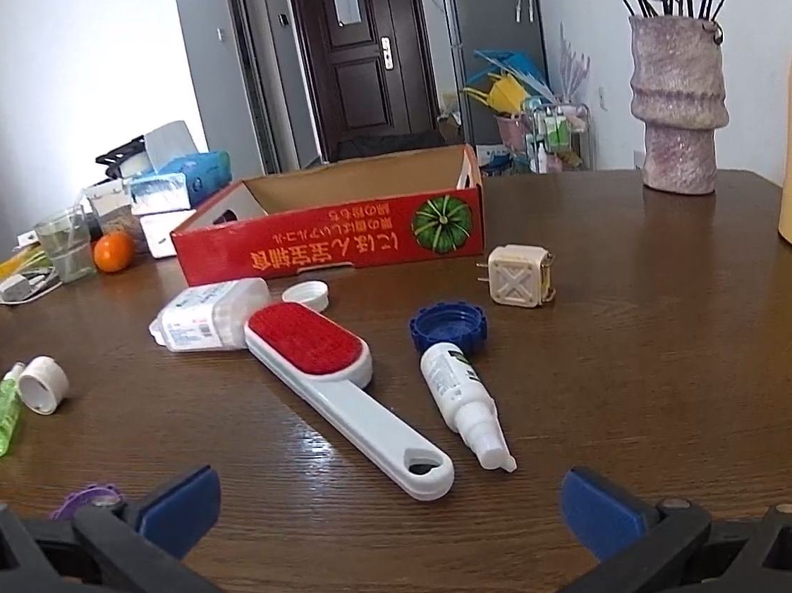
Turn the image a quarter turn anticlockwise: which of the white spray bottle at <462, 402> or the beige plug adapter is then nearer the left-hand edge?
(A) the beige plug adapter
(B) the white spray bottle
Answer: A
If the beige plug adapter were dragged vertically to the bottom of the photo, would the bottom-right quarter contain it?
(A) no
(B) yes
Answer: B
